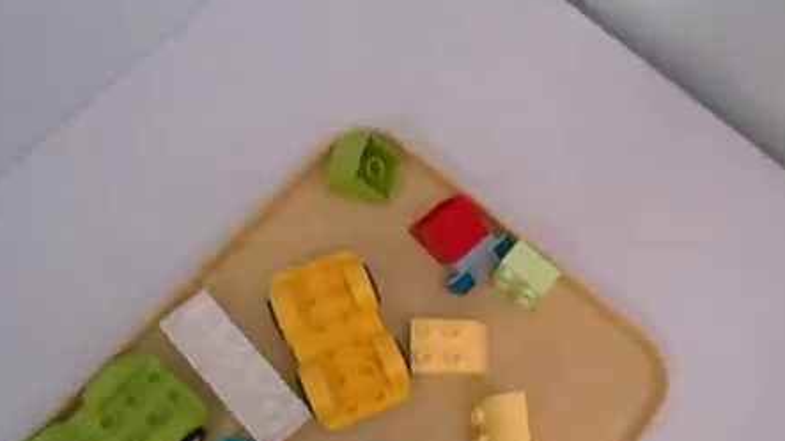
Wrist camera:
| the long white studded block at (217,349) grip opening | 3.2 cm |
| camera range to the long white studded block at (217,349) | 39.0 cm |
| the red block at (454,227) physical width | 4.0 cm |
| the long white studded block at (217,349) tip-to-tip length | 9.7 cm |
